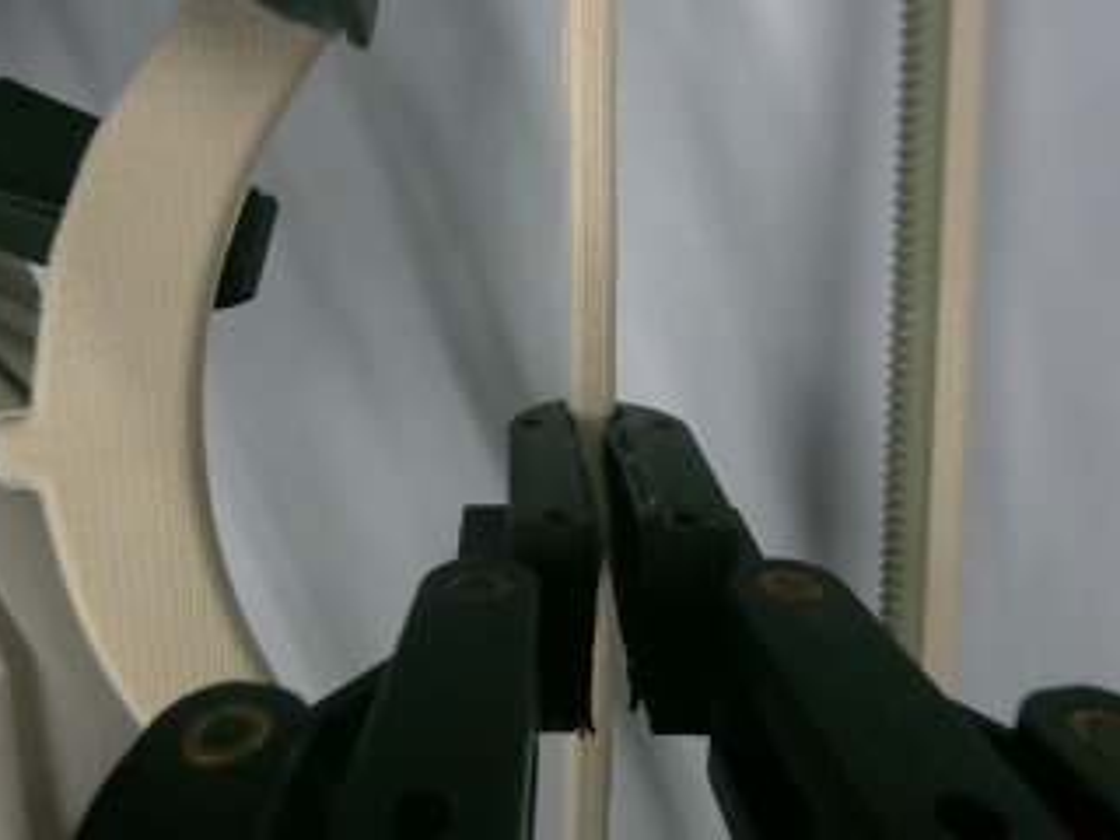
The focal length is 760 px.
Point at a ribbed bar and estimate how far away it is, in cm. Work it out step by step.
Location: (929, 264)
Edge pixels: (894, 342), (967, 344)
Apparent size = sqrt((967 - 894)^2 + (344 - 342)^2) = 73 px
Actual size: about 1.2 cm
Depth = focal length * actual size / apparent size = 760 * 1.2 / 73 = 12.5 cm
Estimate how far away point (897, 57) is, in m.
0.127
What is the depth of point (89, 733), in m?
0.235
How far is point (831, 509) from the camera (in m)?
0.149
